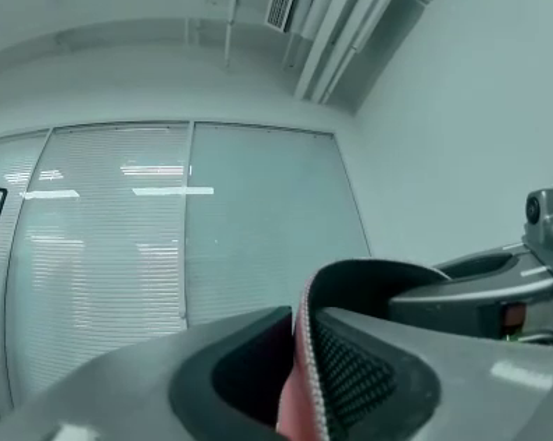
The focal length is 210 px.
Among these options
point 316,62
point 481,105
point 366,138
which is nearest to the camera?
point 481,105

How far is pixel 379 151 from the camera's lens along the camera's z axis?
4.531 feet

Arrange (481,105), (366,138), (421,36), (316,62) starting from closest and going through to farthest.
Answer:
(481,105) < (421,36) < (316,62) < (366,138)

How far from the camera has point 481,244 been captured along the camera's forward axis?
72.1 centimetres

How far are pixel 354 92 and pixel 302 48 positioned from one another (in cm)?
62.4

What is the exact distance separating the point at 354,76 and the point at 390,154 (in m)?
0.924

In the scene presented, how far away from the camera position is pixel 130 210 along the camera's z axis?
1005 millimetres

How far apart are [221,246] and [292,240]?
37.4 cm

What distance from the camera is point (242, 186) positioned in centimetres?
119.0

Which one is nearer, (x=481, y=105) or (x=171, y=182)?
(x=481, y=105)

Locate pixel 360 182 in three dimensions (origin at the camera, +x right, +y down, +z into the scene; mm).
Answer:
(591, -266, 1379)

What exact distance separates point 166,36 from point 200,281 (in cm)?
220.0

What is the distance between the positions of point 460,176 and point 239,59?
197.4 centimetres

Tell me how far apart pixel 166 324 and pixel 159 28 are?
2.373m

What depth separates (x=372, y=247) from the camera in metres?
1.208

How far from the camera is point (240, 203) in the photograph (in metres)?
1.152

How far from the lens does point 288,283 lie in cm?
104.9

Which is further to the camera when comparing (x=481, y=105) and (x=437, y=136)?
(x=437, y=136)

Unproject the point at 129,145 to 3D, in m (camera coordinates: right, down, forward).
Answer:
(-0.919, -0.442, 1.121)

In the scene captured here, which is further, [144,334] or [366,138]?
[366,138]

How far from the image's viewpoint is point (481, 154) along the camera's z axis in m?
0.690

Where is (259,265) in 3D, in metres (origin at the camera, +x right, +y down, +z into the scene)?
(-0.089, 0.229, 1.052)

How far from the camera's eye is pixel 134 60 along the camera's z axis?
4.474 feet
